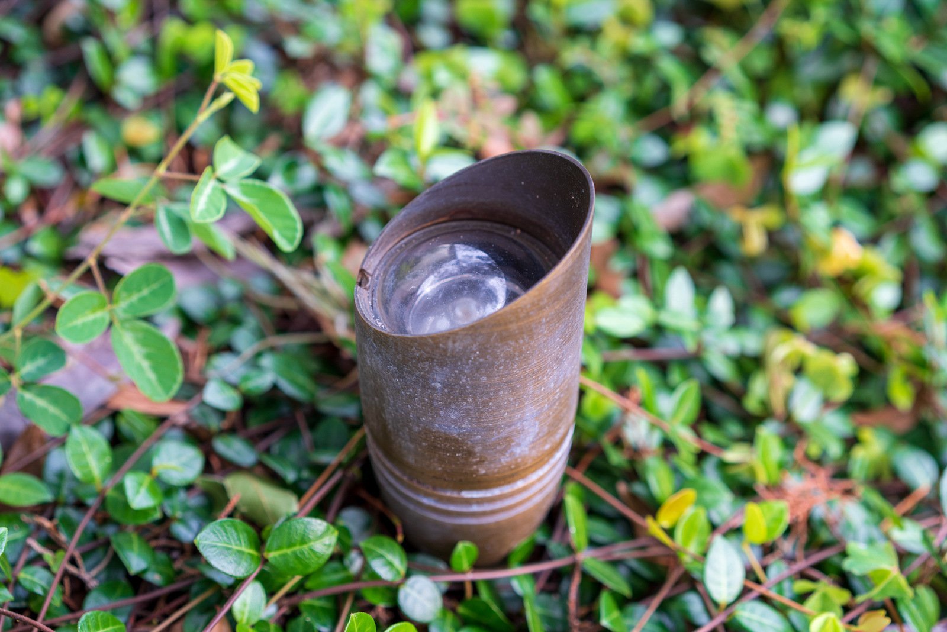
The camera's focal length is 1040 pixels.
To fit around the green leaf at (148, 358), the fingers should spread 0.6 inches.
Given the dry brown leaf at (142, 402) and the brass cylindrical housing at (483, 369), the farther one from the lens is the dry brown leaf.
The brass cylindrical housing at (483, 369) is roughly 2.4 inches across.
